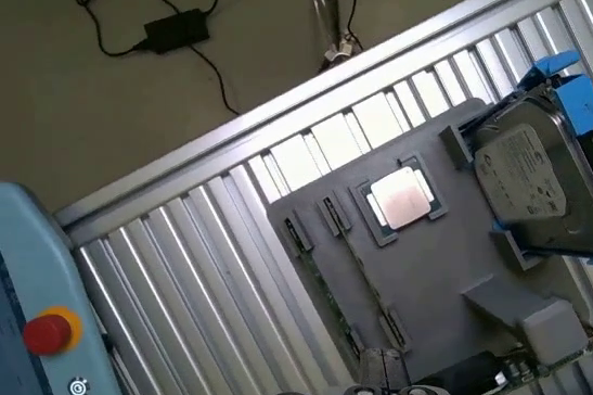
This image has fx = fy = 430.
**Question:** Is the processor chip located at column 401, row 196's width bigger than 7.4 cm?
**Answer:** No

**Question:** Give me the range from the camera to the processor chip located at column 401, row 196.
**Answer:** 34.9 cm

